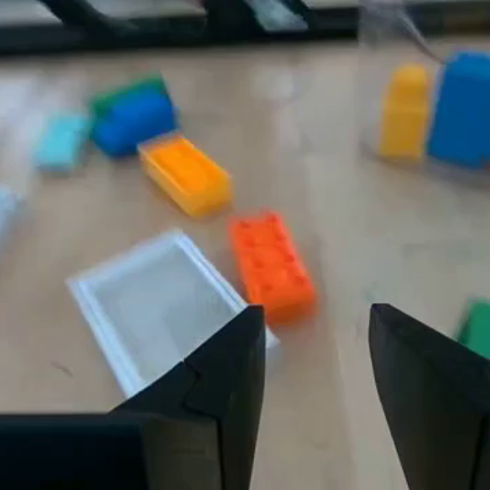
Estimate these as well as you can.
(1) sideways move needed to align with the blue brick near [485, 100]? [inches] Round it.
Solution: 5 inches right
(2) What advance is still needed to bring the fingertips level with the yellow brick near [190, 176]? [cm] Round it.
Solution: 19 centimeters
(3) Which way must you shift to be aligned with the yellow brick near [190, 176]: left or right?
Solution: left
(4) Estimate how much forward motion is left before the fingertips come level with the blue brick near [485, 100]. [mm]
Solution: 196 millimeters
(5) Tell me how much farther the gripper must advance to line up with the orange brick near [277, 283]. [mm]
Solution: 103 millimeters
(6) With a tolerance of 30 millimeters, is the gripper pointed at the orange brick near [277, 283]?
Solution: no
